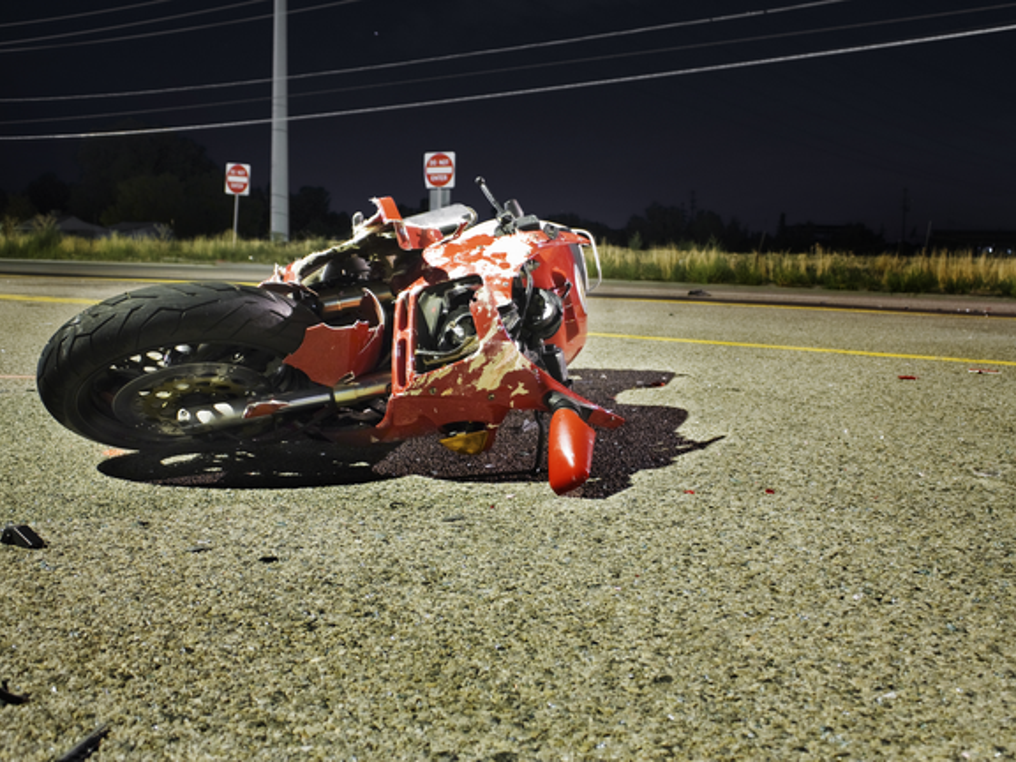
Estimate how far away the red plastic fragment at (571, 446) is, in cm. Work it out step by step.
Edge pixels: (571, 409), (564, 494)
Physical size ≈ 28.5 cm
Size in the image = √((571 − 564)² + (494 − 409)²) = 85 px
Focal length ≈ 850 px
Depth = focal length × physical size ÷ size in the image = 850 × 28.5 ÷ 85 = 285.0 cm
